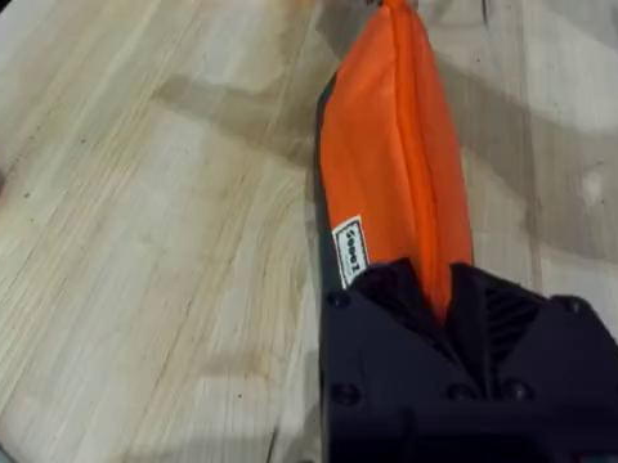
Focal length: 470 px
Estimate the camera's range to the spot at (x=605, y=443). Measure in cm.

Close to 8.5 cm.

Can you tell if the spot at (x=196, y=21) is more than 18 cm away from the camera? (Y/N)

Y.

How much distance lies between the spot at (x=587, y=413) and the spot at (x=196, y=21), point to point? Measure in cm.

My estimate is 41.7 cm.

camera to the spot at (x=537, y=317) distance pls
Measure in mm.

I'd say 124 mm.

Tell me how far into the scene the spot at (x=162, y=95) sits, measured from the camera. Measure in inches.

It's roughly 14.2 in from the lens.

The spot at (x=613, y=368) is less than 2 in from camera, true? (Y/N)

N.

